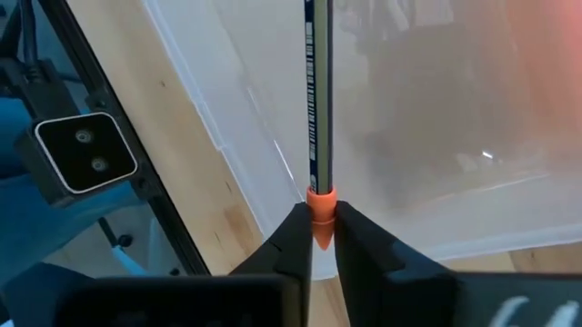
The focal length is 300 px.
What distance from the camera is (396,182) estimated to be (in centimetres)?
14.8

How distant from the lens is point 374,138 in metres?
0.145

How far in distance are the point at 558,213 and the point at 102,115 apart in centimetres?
24.4

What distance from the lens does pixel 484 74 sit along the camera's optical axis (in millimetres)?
121

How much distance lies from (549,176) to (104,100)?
246mm

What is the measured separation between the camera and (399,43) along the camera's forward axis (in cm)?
12.9

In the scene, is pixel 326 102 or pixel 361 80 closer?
pixel 326 102

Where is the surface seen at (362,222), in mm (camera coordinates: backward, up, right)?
(-86, -17, 19)

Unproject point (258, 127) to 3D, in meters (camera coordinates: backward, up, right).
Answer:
(-0.166, 0.021, -0.021)

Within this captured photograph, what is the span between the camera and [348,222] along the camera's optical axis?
3.36 inches

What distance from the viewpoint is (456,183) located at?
138mm

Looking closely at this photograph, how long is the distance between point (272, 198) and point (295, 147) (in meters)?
0.036

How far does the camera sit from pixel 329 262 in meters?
0.176

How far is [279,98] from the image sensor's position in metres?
0.156

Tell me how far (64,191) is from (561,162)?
23.7cm

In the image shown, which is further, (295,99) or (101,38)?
(101,38)

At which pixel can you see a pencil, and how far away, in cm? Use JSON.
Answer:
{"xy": [317, 109], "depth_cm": 8.5}

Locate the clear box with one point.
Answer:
(436, 136)

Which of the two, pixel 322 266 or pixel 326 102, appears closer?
pixel 326 102
